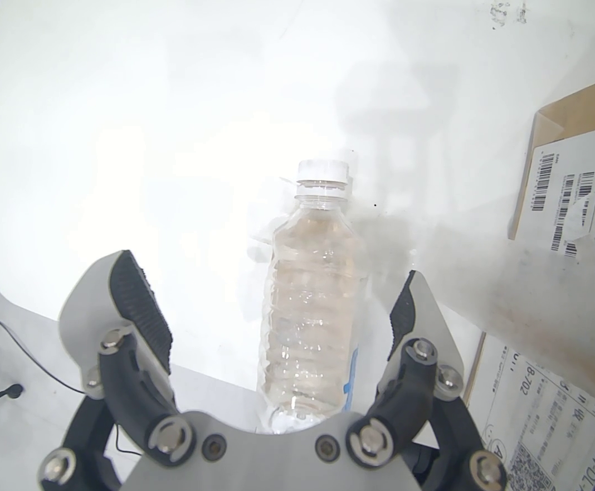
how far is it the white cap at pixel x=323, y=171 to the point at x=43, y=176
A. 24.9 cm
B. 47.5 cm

A

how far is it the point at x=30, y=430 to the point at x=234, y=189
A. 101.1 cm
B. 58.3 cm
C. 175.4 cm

C

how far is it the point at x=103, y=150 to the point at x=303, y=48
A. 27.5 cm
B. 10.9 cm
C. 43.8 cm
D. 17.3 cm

D

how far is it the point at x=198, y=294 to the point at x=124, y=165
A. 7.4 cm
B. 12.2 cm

B

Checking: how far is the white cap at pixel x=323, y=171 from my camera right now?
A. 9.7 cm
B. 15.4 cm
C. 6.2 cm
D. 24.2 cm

B

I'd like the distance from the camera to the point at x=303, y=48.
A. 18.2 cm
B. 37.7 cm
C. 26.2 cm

A

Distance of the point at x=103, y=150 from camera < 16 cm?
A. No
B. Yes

A

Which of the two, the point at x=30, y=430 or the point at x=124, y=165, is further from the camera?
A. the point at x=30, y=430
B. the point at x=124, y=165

A

